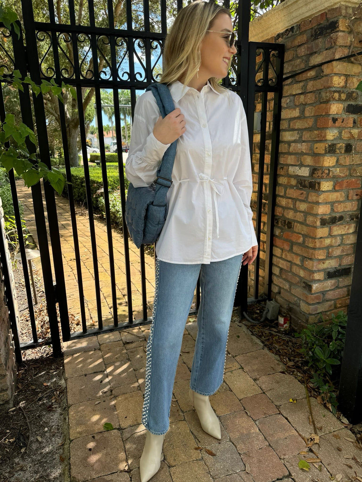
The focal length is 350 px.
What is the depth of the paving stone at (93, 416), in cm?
200.6
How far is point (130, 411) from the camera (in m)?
2.064
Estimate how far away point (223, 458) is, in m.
1.727
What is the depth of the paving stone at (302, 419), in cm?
198.6
